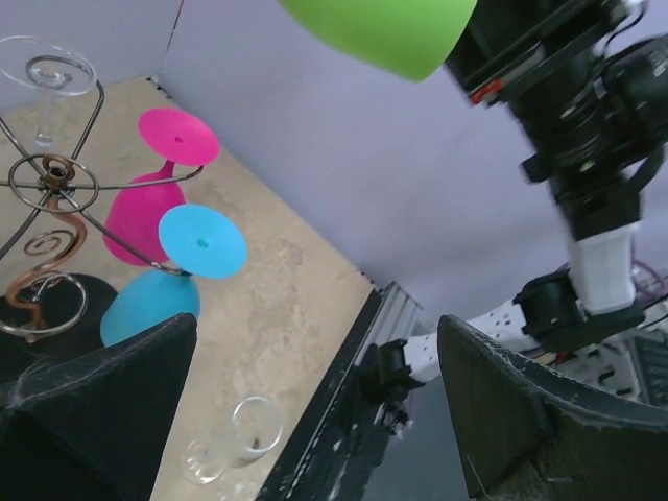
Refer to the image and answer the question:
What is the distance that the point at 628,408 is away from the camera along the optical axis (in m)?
0.066

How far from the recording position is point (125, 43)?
786mm

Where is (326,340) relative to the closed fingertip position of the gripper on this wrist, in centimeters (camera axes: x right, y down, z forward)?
(-1.7, 14.4, 64.2)

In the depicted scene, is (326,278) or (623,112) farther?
(326,278)

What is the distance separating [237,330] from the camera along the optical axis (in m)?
0.692

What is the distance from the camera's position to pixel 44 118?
70.7cm

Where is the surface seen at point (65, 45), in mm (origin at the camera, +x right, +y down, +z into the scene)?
(-465, -354, 681)

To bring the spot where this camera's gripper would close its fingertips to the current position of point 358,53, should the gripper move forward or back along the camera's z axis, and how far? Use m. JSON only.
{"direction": "forward", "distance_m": 0.073}

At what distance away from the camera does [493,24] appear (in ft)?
0.809

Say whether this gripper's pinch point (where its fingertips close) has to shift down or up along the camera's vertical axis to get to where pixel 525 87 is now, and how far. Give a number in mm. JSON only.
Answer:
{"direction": "up", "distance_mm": 131}

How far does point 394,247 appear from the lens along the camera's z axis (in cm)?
93.1

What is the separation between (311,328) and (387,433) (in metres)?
0.238

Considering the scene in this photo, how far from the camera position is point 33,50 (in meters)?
0.644

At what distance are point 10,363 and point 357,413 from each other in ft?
1.691

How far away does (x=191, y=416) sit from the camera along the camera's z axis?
22.69 inches

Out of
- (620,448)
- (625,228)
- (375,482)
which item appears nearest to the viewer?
(620,448)

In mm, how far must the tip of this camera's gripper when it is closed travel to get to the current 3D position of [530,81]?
214

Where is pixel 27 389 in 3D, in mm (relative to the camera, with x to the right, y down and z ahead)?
(-59, 26, 75)

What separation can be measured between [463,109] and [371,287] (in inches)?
17.06

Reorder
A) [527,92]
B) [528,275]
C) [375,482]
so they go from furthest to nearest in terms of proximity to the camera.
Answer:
1. [528,275]
2. [375,482]
3. [527,92]

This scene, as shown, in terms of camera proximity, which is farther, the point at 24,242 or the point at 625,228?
the point at 24,242

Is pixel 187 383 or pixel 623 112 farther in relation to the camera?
pixel 187 383

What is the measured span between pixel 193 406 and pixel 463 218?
23.70 inches

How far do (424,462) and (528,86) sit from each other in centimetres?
70.9

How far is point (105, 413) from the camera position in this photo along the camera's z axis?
0.090m

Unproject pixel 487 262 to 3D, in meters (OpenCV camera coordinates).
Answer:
(0.314, 0.018, 0.857)

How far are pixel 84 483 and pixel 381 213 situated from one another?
2.751 ft
